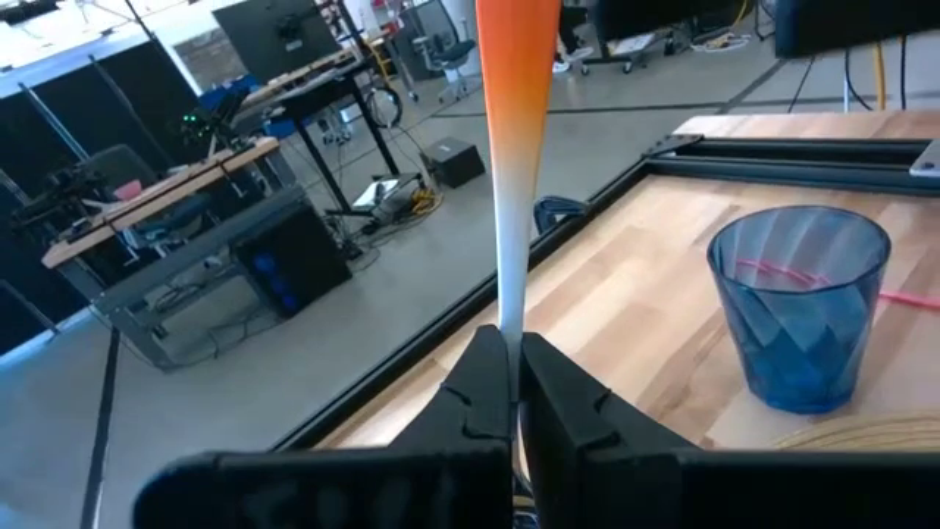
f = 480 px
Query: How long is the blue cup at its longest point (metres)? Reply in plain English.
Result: around 0.131 metres
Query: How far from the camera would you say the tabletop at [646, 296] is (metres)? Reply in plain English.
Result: It's roughly 0.459 metres from the lens.
